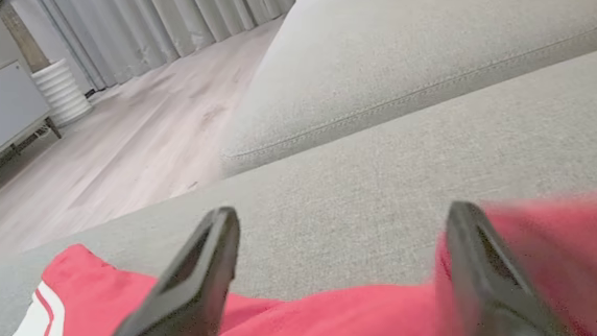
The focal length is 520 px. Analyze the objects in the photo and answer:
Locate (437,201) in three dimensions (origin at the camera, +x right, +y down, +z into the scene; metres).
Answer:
(0.080, 0.020, 0.291)

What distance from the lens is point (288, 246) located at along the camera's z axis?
31.6cm

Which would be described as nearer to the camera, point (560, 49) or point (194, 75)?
point (560, 49)

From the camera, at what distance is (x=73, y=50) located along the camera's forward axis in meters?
3.97

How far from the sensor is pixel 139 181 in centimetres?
184.6

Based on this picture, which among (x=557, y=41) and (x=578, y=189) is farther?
(x=557, y=41)

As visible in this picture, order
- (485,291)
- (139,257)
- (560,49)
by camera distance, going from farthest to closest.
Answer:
(560,49)
(139,257)
(485,291)

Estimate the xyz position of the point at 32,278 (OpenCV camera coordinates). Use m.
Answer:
(-0.235, 0.098, 0.472)

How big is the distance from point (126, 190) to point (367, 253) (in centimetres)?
165.9

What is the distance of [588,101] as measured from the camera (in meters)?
0.33

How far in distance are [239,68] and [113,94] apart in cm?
135.7

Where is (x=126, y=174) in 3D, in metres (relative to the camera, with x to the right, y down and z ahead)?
(-0.633, 0.027, 1.965)

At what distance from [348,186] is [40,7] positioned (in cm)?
406.1

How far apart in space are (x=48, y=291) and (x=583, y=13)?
611 mm

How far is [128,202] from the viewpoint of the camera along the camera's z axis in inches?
66.74

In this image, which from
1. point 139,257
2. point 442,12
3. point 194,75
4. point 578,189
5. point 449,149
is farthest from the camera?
point 194,75

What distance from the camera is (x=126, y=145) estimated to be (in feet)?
7.73

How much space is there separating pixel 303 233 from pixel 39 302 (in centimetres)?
20.8

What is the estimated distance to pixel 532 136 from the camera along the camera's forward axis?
312 millimetres

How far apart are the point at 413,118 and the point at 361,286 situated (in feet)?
0.75

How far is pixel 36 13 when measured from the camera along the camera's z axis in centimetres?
369.9

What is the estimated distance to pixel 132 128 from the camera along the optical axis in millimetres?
2578

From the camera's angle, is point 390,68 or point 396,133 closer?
point 396,133
